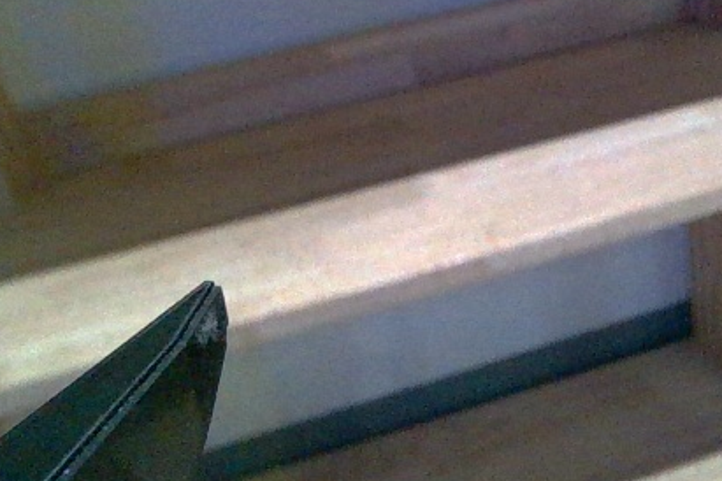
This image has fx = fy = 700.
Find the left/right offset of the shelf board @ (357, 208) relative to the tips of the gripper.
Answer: Around 2.6 in left.
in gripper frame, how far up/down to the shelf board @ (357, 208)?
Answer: Shift 7.1 in down.
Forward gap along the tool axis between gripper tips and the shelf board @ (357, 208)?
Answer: About 11.3 in along the axis.
